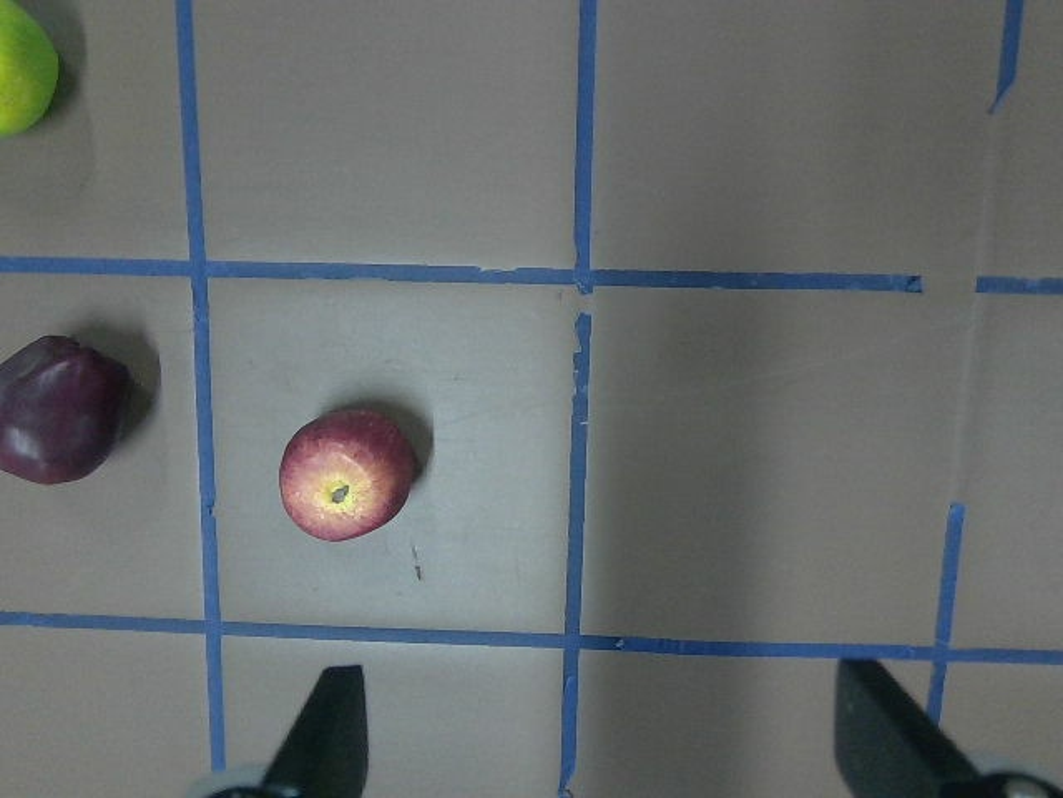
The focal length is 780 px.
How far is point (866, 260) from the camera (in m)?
0.46
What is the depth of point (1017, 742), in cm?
52.3
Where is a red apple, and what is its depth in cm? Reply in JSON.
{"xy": [346, 476], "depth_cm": 43.6}
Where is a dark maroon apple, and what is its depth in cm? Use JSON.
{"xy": [58, 411], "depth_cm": 43.6}
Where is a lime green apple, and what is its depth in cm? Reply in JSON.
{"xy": [22, 67], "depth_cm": 41.4}
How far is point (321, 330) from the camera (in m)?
0.47
